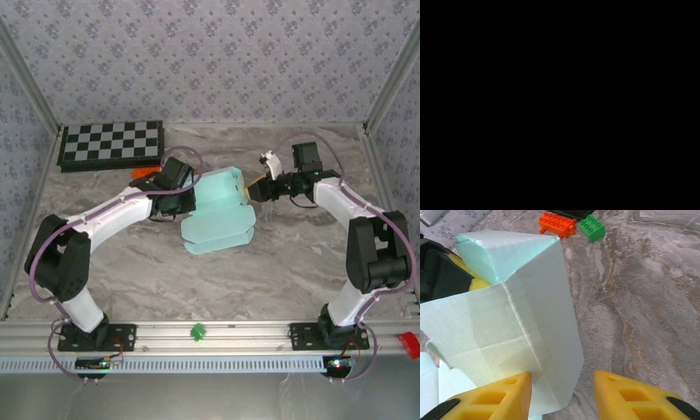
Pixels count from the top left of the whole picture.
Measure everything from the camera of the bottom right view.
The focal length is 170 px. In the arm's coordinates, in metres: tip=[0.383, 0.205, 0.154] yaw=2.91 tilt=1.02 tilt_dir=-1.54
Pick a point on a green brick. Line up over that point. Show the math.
Green brick: at (591, 228)
Where the gripper would land: (606, 397)
Error right in the picture ≈ 0.020 m, ignoring height (the point only appears left of the landing spot because of the viewpoint)
Error up in the picture ≈ 0.274 m
Picture right, in the arm's axes = (cos(yaw), sin(yaw)) = (cos(2.91), sin(2.91)) = (-0.973, 0.230)
Picture up, in the arm's axes = (-sin(yaw), cos(yaw)) = (-0.230, -0.973)
Move = error right × picture right + error up × picture up = 0.020 × (-0.973, 0.230) + 0.274 × (-0.230, -0.973) = (-0.082, -0.262) m
Target = tip + move = (0.383, 0.205) + (-0.082, -0.262) = (0.301, -0.057) m
Distance to move = √((-0.082)² + (-0.262)²) = 0.275 m
Lined up before moving (within 0.02 m)? 0.275 ≥ 0.02, so no
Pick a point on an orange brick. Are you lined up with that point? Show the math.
Orange brick: at (558, 223)
Where the gripper would land: (606, 397)
Error right in the picture ≈ -0.047 m
Error up in the picture ≈ 0.333 m
Picture right, in the arm's axes = (cos(yaw), sin(yaw)) = (cos(2.91), sin(2.91)) = (-0.973, 0.230)
Picture up, in the arm's axes = (-sin(yaw), cos(yaw)) = (-0.230, -0.973)
Move = error right × picture right + error up × picture up = -0.047 × (-0.973, 0.230) + 0.333 × (-0.230, -0.973) = (-0.031, -0.335) m
Target = tip + move = (0.383, 0.205) + (-0.031, -0.335) = (0.352, -0.130) m
Distance to move = √((-0.031)² + (-0.335)²) = 0.336 m
Lined up (within 0.02 m)? 0.336 ≥ 0.02, so no
